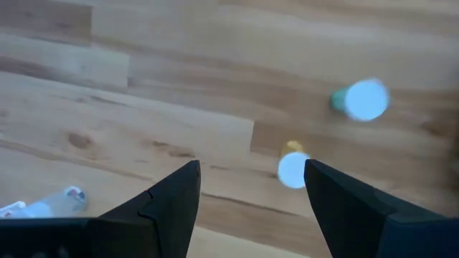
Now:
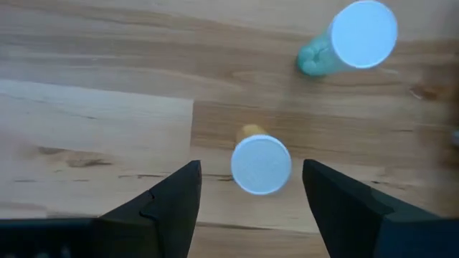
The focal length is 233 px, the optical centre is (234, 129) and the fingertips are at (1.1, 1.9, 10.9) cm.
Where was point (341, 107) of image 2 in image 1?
[363, 135]
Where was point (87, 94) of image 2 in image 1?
[187, 110]
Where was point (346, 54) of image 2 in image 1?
[355, 110]
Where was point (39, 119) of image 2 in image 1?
[155, 123]
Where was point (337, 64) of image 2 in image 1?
[351, 114]
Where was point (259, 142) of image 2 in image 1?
[300, 155]
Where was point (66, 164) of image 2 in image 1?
[168, 153]
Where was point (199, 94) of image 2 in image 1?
[259, 117]
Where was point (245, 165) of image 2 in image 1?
[288, 169]
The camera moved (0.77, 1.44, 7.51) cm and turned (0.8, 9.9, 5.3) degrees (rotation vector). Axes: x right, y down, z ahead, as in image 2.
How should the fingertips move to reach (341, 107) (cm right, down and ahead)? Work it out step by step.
In image 1: (363, 135)
Lens distortion: small
Without the rotation = (363, 135) rotated by (-0.8, -9.9, -5.3) degrees = (315, 128)
Parallax in x = 315 − 341 = -26 px
Pixels from centre = 315 − 234 = 81 px
Depth = (focal length × move right − pixels from centre × move ahead) / parallax = (233 × 0.77 − 81 × 7.51) / (-26) = (179.41 − 608.31) / (-26) = -428.9 / (-26) = 16.5 cm
Right of the camera = (x − centre x) × depth / focal length = (341 − 234) × 16.5 / 233 = 7.6 cm
Down from the camera = (y − centre y) × depth / focal length = (107 − 129) × 16.5 / 233 = -1.6 cm
From the fingertips = (right, down, depth) − fingertips = (7.6, -1.6, 16.5) − (1.1, 1.9, 10.9) = (6.5, -3.5, 5.6) cm
Would the fingertips close on that exact spot? no
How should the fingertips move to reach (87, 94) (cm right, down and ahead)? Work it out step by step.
In image 1: (187, 110)
Lens distortion: small
Without the rotation = (187, 110) rotated by (-0.8, -9.9, -5.3) degrees = (142, 119)
Parallax in x = 142 − 87 = 55 px
Pixels from centre = 142 − 234 = -92 px
Depth = (focal length × move right − pixels from centre × move ahead) / parallax = (233 × 0.77 − (-92) × 7.51) / 55 = (179.41 − (-690.92)) / 55 = 870.33 / 55 = 15.8 cm
Right of the camera = (x − centre x) × depth / focal length = (87 − 234) × 15.8 / 233 = -10.0 cm
Down from the camera = (y − centre y) × depth / focal length = (94 − 129) × 15.8 / 233 = -2.4 cm
From the fingertips = (right, down, depth) − fingertips = (-10.0, -2.4, 15.8) − (1.1, 1.9, 10.9) = (-11.1, -4.3, 4.9) cm
Would the fingertips close on that exact spot? no
